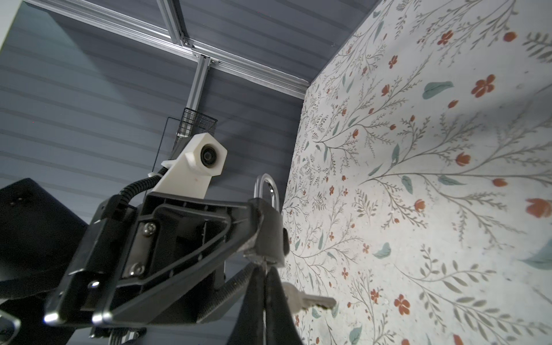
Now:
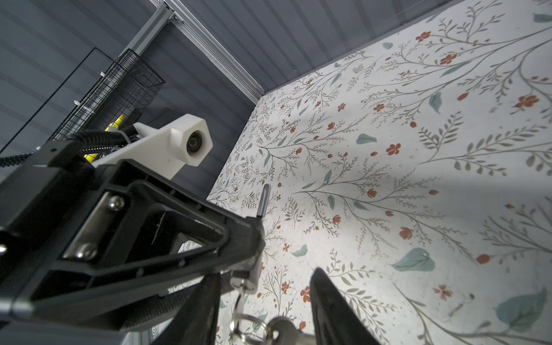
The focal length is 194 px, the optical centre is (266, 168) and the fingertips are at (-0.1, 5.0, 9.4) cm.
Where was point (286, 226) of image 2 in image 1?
[360, 224]
